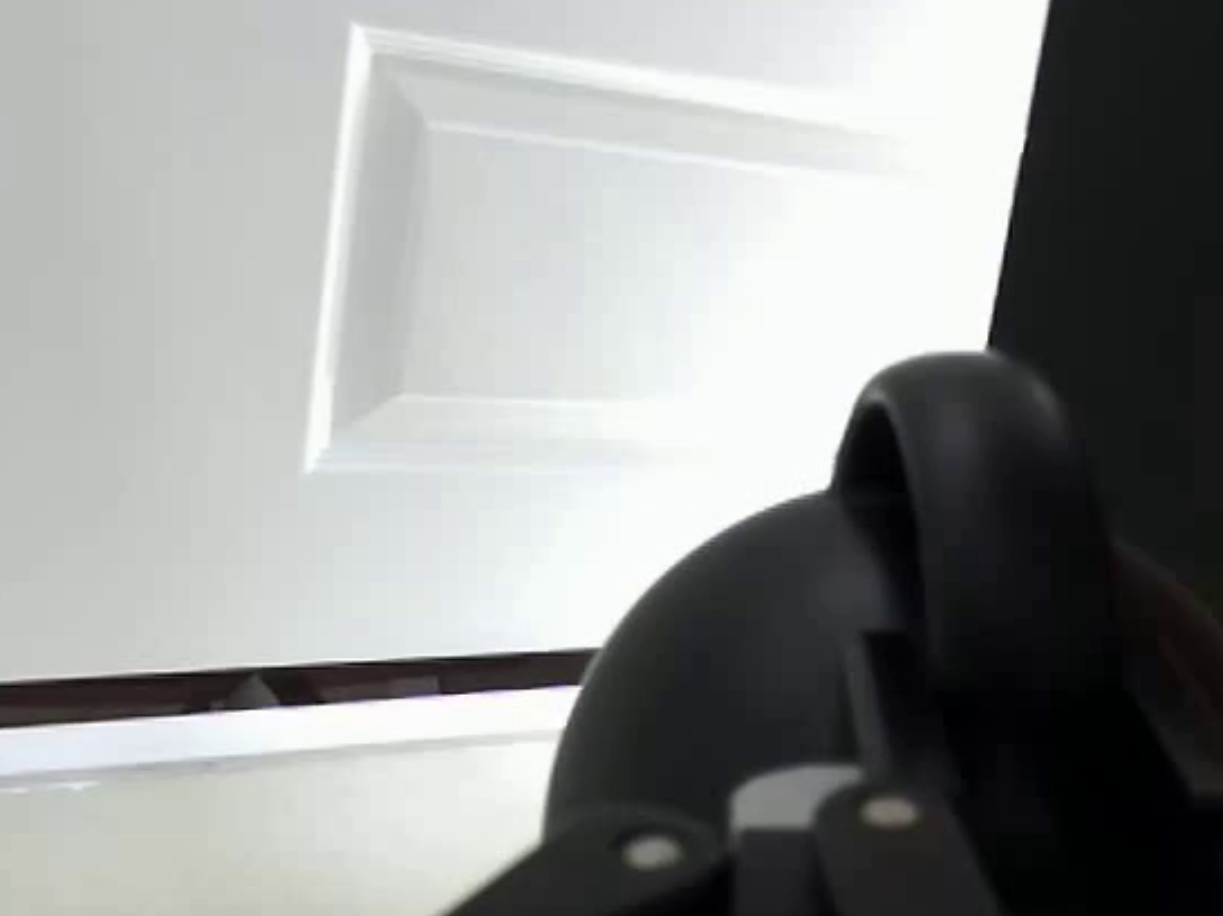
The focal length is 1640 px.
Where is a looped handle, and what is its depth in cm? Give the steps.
Pixel: (955, 444)
Opposite edges: (917, 570), (1092, 480)
Size in pixels = sqrt((1092 - 917)^2 + (570 - 480)^2) = 197 px
Actual size: about 2.0 cm
Distance = focal length * actual size / size in pixels = 1640 * 2.0 / 197 = 16.6 cm
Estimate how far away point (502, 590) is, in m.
0.96
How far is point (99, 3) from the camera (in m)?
0.74
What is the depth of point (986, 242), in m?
1.07
